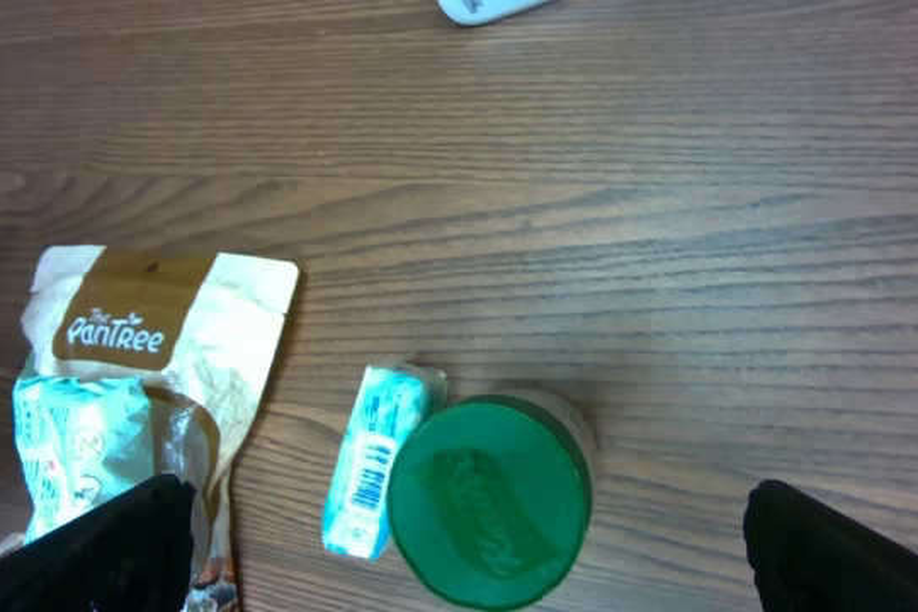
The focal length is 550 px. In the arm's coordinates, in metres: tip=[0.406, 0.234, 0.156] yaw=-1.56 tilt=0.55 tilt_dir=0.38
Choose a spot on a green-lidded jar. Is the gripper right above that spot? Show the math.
Green-lidded jar: at (488, 500)
Spot straight below the gripper: (539, 437)
Gap right in the image ≈ -0.016 m
Gap up in the image ≈ -0.020 m
Image right, in the arm's axes = (cos(yaw), sin(yaw)) = (cos(-1.56), sin(-1.56)) = (0.011, -1.000)
Image up, in the arm's axes = (-sin(yaw), cos(yaw)) = (1.000, 0.011)
Move = gap right · image right + gap up · image up = -0.016 · (0.011, -1.000) + (-0.020) · (1.000, 0.011) = (-0.020, 0.016) m
Target = tip + move = (0.406, 0.234) + (-0.020, 0.016) = (0.386, 0.250) m
Length of the move = √((-0.020)² + 0.016²) = 0.026 m
Lined up (within 0.02 m)? 0.026 ≥ 0.02, so no
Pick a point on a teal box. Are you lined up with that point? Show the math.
Teal box: at (376, 459)
Spot straight below the gripper: (539, 437)
Gap right in the image ≈ -0.069 m
Gap up in the image ≈ -0.016 m
Image right, in the arm's axes = (cos(yaw), sin(yaw)) = (cos(-1.56), sin(-1.56)) = (0.011, -1.000)
Image up, in the arm's axes = (-sin(yaw), cos(yaw)) = (1.000, 0.011)
Move = gap right · image right + gap up · image up = -0.069 · (0.011, -1.000) + (-0.016) · (1.000, 0.011) = (-0.017, 0.069) m
Target = tip + move = (0.406, 0.234) + (-0.017, 0.069) = (0.389, 0.303) m
Length of the move = √((-0.017)² + 0.069²) = 0.071 m
Lined up (within 0.02 m)? 0.071 ≥ 0.02, so no
